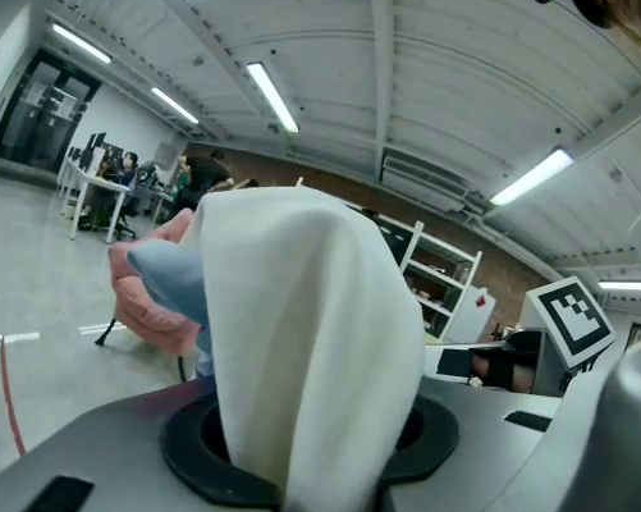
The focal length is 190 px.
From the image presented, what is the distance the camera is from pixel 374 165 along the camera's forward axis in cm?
335.7

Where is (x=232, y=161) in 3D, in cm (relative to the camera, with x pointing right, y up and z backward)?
(-213.1, 236.1, -428.1)

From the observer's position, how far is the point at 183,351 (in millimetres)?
742

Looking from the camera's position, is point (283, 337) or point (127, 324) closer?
point (283, 337)

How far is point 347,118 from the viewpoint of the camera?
8.159 feet

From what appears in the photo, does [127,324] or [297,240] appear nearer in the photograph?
[297,240]

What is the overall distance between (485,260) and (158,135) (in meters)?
7.655

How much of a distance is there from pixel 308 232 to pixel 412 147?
3121 millimetres

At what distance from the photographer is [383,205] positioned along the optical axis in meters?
3.417

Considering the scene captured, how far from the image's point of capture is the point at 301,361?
76 mm

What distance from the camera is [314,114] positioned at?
2.656m

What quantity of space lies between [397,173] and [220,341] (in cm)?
321.2

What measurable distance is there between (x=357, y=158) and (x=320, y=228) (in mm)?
3787

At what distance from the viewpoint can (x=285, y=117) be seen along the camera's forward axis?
235.5 centimetres

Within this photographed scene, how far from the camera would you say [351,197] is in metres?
3.556

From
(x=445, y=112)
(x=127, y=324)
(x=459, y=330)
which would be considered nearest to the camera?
(x=127, y=324)

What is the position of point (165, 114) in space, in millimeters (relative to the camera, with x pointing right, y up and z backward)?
(-3566, 3472, -3253)

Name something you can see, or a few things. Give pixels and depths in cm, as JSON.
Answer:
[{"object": "cloth", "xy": [301, 366], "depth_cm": 7.5}]
